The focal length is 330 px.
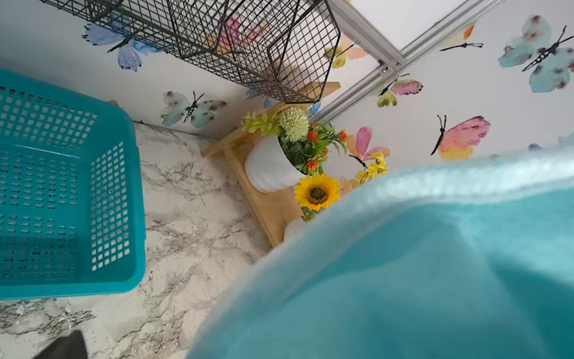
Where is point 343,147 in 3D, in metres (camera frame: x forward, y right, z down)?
(0.916, 0.143, -0.081)

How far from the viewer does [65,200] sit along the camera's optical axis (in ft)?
1.504

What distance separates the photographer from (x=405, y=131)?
2.707ft

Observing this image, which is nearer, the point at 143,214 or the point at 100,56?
the point at 143,214

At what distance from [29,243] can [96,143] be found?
0.534ft

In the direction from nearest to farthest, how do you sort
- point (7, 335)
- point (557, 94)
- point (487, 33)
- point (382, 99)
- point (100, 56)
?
point (7, 335) → point (100, 56) → point (557, 94) → point (487, 33) → point (382, 99)

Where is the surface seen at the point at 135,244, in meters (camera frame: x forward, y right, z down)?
(0.412, -0.197, 0.079)

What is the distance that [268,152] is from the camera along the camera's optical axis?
25.77 inches

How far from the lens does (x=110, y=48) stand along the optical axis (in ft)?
1.606

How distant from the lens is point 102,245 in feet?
1.453

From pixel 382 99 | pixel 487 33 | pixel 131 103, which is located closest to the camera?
pixel 131 103

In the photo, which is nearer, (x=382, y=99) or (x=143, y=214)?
(x=143, y=214)

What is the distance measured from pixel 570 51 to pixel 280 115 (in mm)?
520

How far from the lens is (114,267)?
1.376 ft

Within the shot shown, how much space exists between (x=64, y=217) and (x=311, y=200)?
38.4 cm

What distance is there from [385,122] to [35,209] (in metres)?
0.746

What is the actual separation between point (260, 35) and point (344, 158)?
1.420ft

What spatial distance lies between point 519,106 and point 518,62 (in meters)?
0.081

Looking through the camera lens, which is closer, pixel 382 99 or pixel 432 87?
pixel 432 87

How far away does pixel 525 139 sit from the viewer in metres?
0.699

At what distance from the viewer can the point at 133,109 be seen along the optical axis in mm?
621

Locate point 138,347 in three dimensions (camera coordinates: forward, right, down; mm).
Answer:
(468, -218, 229)

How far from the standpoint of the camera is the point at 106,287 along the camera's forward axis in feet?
1.187
